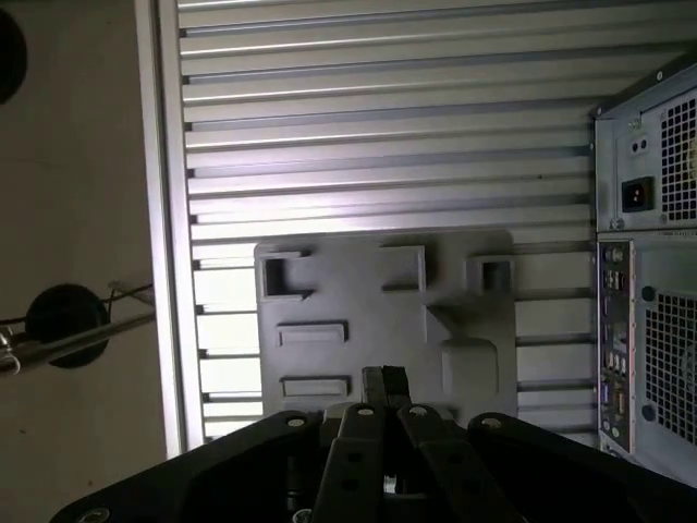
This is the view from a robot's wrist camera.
> Estimate how far from the lens the spot at pixel <14, 201> is. Give it in cm.
118.4 cm
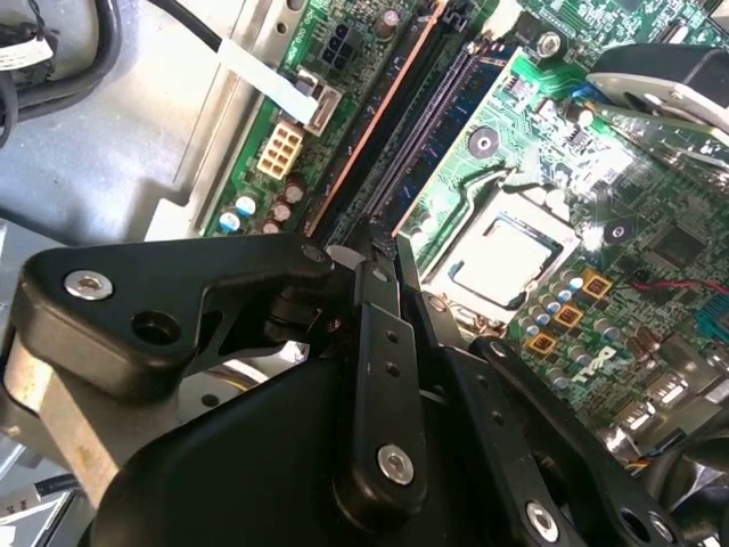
> Estimate how far from the lens the spot at pixel <500, 356> is. Give it in cm.
11.4 cm
